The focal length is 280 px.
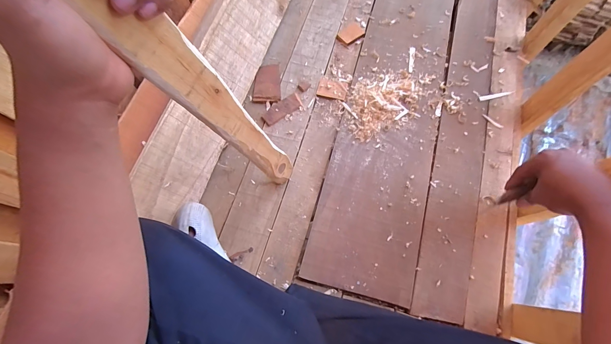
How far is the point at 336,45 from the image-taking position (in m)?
0.677

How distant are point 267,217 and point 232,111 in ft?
0.870

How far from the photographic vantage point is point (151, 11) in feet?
0.620

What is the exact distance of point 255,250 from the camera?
512 millimetres

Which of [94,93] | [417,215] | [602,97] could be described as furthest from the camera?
[602,97]

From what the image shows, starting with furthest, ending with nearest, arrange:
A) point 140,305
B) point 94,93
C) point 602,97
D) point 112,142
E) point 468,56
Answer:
point 602,97 > point 468,56 > point 140,305 > point 112,142 > point 94,93

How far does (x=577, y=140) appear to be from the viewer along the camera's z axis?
1.013 meters

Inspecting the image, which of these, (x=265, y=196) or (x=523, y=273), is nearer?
(x=265, y=196)

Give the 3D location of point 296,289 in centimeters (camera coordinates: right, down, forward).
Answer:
(-1.4, 19.5, 47.1)

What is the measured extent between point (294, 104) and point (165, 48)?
40.3 centimetres

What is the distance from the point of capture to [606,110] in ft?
3.405

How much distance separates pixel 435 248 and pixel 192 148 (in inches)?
18.74

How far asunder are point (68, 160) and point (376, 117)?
515 mm

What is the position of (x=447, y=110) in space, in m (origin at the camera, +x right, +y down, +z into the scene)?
(0.302, -0.131, 0.602)

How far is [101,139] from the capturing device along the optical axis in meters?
0.199

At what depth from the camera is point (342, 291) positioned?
1.600 ft

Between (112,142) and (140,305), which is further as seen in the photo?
(140,305)

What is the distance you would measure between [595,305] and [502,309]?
222mm

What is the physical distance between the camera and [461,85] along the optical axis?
0.617 m

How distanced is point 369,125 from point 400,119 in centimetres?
6.9

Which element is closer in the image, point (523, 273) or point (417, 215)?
point (417, 215)

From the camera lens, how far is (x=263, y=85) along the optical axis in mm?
624

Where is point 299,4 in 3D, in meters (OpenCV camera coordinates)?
(-0.016, -0.421, 0.715)
